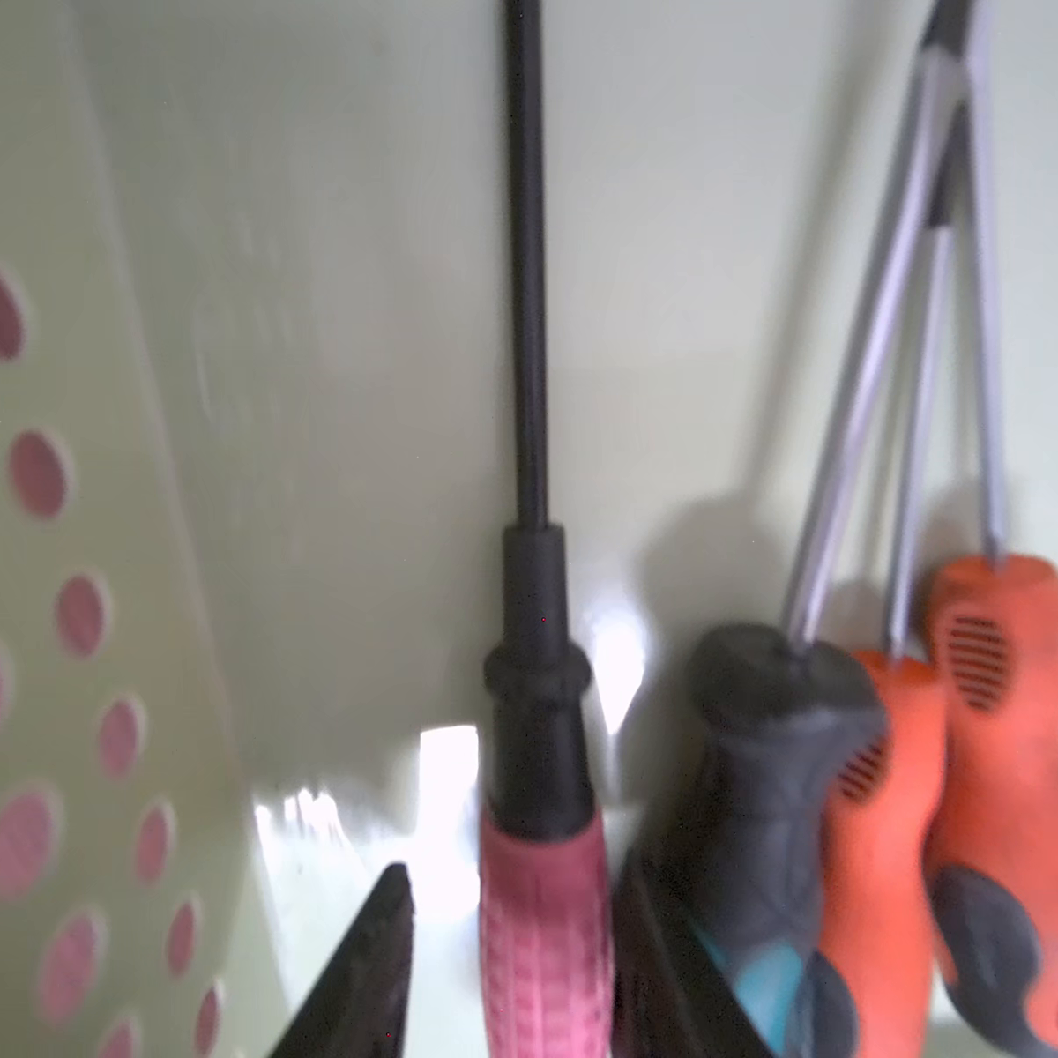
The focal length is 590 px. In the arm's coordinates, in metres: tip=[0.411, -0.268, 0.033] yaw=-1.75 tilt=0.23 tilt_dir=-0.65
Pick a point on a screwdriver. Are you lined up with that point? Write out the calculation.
Screwdriver: pixel (543, 924)
Where the gripper would land: (525, 873)
Offset right in the image ≈ 0.002 m
Offset up in the image ≈ -0.001 m
Image right, in the arm's axes = (cos(yaw), sin(yaw)) = (cos(-1.75), sin(-1.75)) = (-0.178, -0.984)
Image up, in the arm's axes = (-sin(yaw), cos(yaw)) = (0.984, -0.178)
Move = offset right * image right + offset up * image up = 0.002 * (-0.178, -0.984) + (-0.001) * (0.984, -0.178) = (-0.001, -0.002) m
Target = tip + move = (0.411, -0.268) + (-0.001, -0.002) = (0.410, -0.270) m
Distance to move = sqrt((-0.001)^2 + (-0.002)^2) = 0.002 m
Lined up (within 0.02 m)? 0.002 < 0.02, so yes
